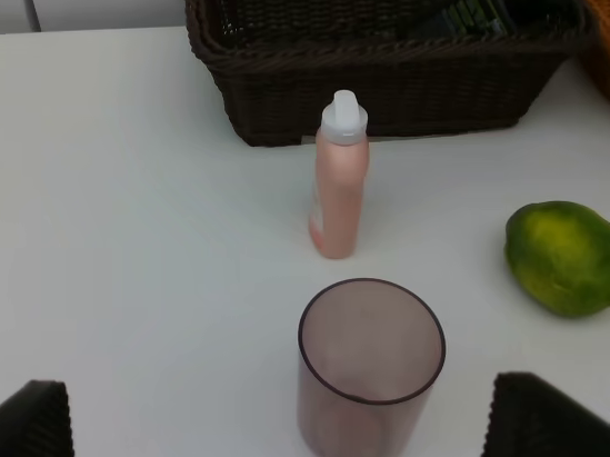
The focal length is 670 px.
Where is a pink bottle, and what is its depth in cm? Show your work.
Location: (342, 186)
Opposite edges: (316, 172), (366, 176)
Size in pixels = √((366 − 316)² + (176 − 172)²) = 50 px
Physical size ≈ 3.1 cm
Depth = focal length × physical size ÷ size in pixels = 670 × 3.1 ÷ 50 = 41.5 cm
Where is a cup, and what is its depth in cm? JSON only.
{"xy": [371, 376], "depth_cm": 38.9}
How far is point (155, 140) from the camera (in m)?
0.549
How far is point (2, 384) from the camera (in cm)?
40.7
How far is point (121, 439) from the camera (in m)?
0.386
